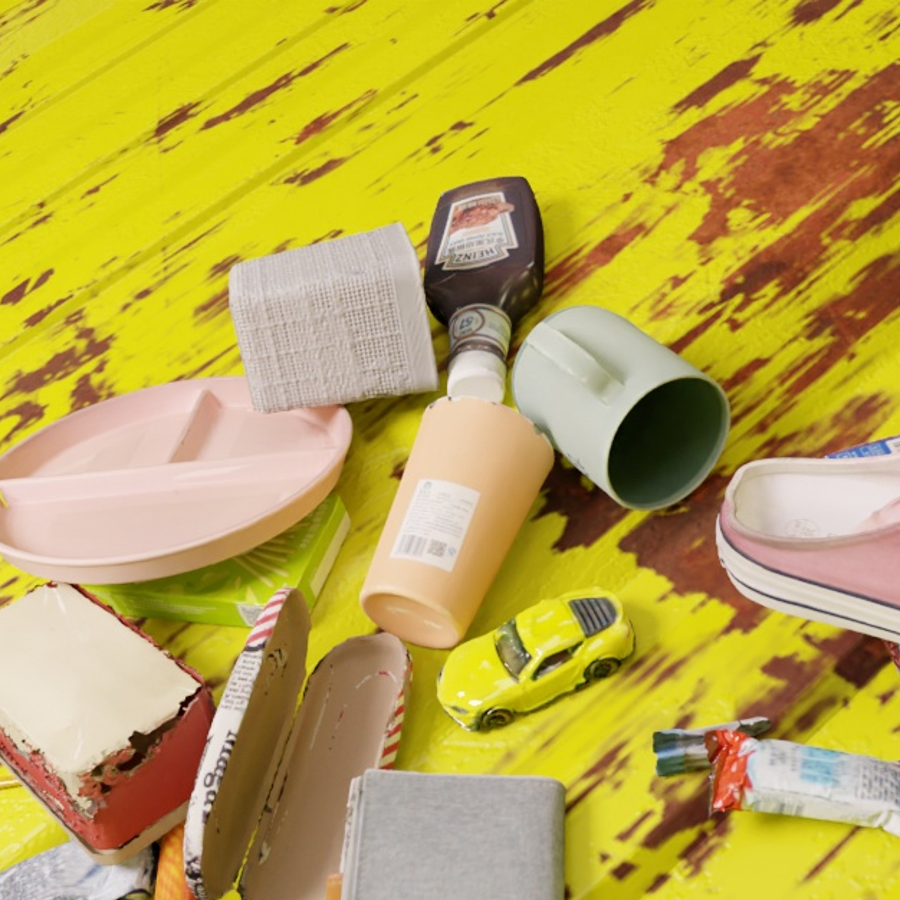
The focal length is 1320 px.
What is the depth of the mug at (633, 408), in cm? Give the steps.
Edges: (526, 336), (709, 473)
Real span ≈ 12.5 cm
Span in pixels = √((709 - 526)² + (473 - 336)²) = 229 px
Distance from the camera = focal length · real span / span in pixels = 1320 · 12.5 / 229 = 72.1 cm
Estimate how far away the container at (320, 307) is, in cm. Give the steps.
Edges: (237, 345), (426, 304)
Real span ≈ 12.0 cm
Span in pixels = √((426 - 237)² + (345 - 304)²) = 193 px
Distance from the camera = focal length · real span / span in pixels = 1320 · 12.0 / 193 = 82.1 cm
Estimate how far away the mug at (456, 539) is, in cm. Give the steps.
Edges: (504, 404), (391, 633)
Real span ≈ 13.8 cm
Span in pixels = √((504 - 391)² + (633 - 404)²) = 255 px
Distance from the camera = focal length · real span / span in pixels = 1320 · 13.8 / 255 = 71.4 cm
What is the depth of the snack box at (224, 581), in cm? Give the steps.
Edges: (114, 610), (350, 520)
Real span ≈ 15.0 cm
Span in pixels = √((350 - 114)² + (610 - 520)²) = 253 px
Distance from the camera = focal length · real span / span in pixels = 1320 · 15.0 / 253 = 78.3 cm
